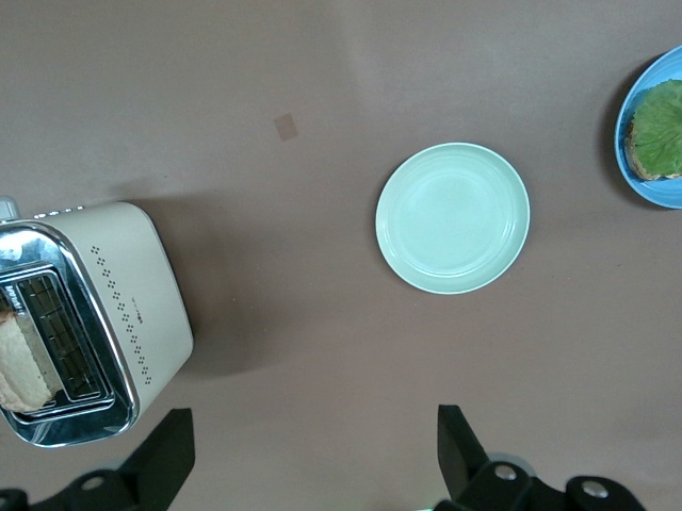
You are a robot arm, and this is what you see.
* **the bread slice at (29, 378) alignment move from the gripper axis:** 0.309 m to the left, then 0.079 m down
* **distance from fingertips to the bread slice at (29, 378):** 0.401 m
